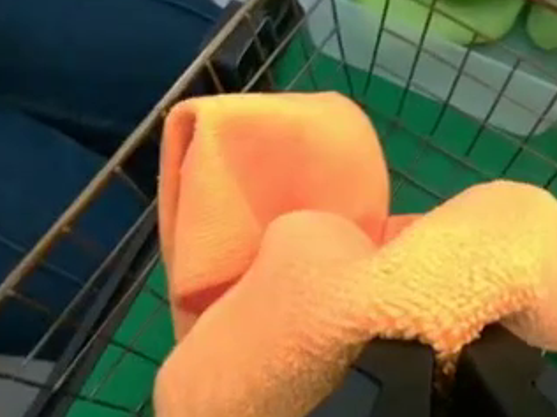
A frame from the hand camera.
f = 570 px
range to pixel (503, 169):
0.346 metres
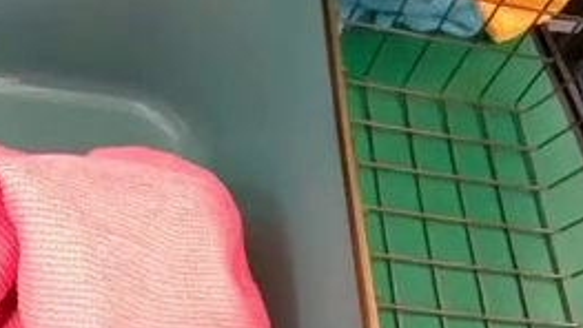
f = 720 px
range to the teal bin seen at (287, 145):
0.287 metres
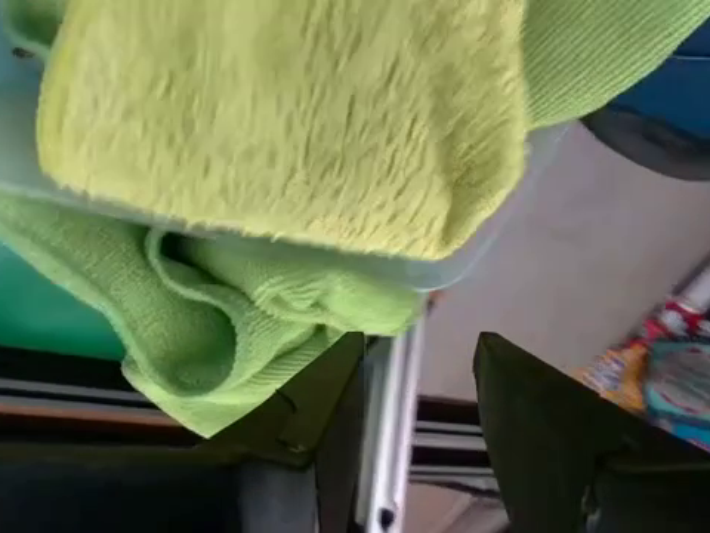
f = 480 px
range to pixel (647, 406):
1.878 metres
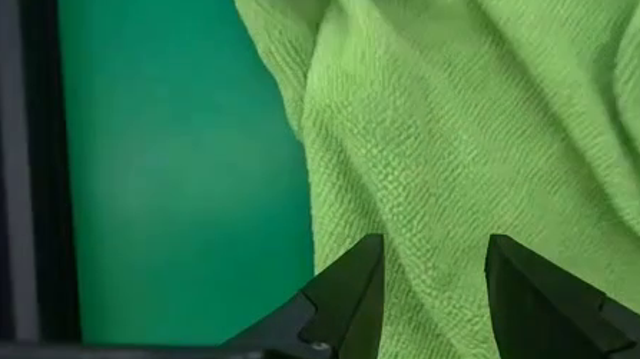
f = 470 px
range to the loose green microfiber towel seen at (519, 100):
0.140 metres
